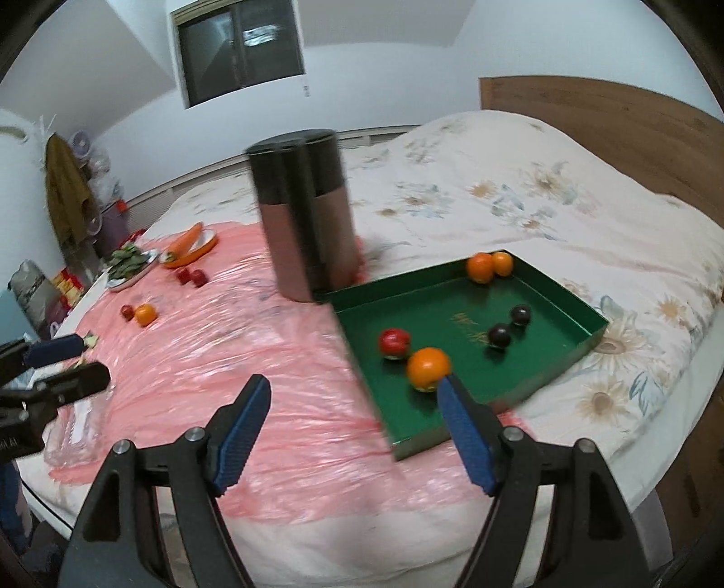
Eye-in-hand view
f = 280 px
Q: What is the Euclidean distance between point (251, 422) and point (341, 455) in inches?
A: 5.6 in
Q: What is the Euclidean distance between point (500, 403) and point (337, 373) in inches?
A: 6.2 in
Q: What is the Euclidean distance between point (199, 450) and point (410, 441) in inches?
A: 6.1 in
Q: If you measured from the camera, would point (507, 415) or point (410, 441) be closer?
A: Point (410, 441)
Q: What's the camera's distance to point (337, 373) in inches?
A: 10.8 in
Q: Check which of point (199, 450) and point (251, 422) is farther from the camera.
A: Point (251, 422)
Q: what is distance of point (500, 403) to the camera
Give it in inches.
A: 7.9 in
